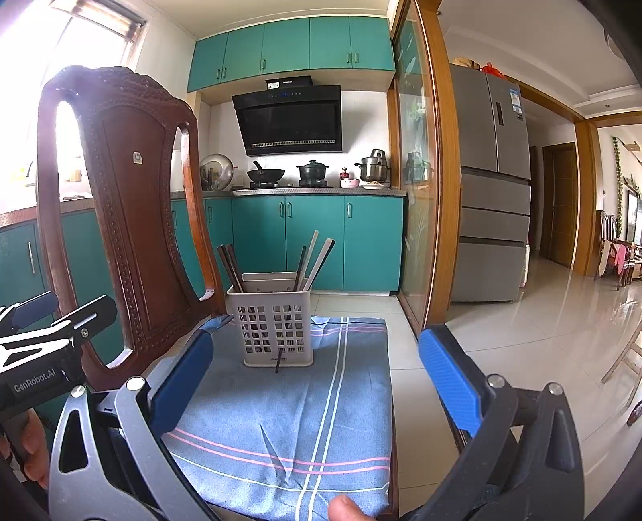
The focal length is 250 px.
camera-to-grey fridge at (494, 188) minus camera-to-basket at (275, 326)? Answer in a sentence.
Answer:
The depth gap between the basket at (275, 326) and the farther grey fridge at (494, 188) is 3.1 feet.
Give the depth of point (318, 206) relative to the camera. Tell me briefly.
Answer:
In camera coordinates, point (318, 206) has a depth of 5.6 feet.
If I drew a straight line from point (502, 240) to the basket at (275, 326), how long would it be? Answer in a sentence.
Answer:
The straight-line distance between point (502, 240) and the basket at (275, 326) is 5.9 feet.
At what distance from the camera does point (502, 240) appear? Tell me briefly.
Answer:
The camera depth at point (502, 240) is 4.8 feet.
